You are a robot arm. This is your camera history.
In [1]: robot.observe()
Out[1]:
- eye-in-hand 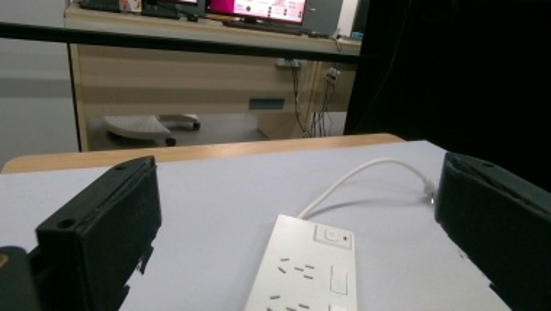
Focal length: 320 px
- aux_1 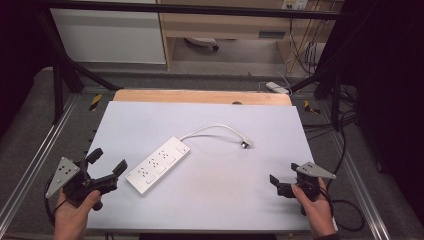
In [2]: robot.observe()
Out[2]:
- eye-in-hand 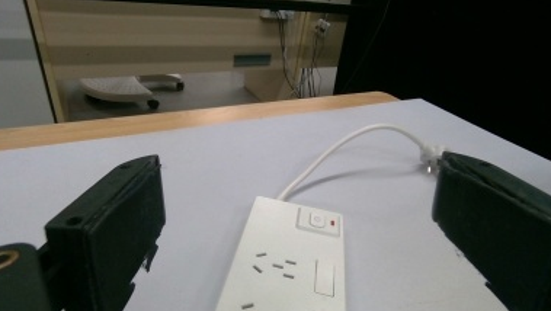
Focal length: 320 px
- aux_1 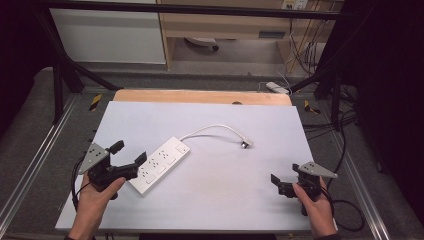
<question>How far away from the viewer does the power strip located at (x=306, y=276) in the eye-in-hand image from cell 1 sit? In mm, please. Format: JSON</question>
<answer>{"result_mm": 274}</answer>
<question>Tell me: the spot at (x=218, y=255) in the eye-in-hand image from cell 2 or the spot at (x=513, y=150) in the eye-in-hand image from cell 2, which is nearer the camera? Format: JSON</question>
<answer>{"result": "spot at (x=218, y=255) in the eye-in-hand image from cell 2"}</answer>
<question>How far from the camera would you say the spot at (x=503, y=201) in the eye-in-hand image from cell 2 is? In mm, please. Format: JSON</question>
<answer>{"result_mm": 72}</answer>
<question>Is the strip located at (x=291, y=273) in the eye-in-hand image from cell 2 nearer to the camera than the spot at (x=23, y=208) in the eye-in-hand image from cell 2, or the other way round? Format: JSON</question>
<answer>{"result": "strip located at (x=291, y=273) in the eye-in-hand image from cell 2"}</answer>
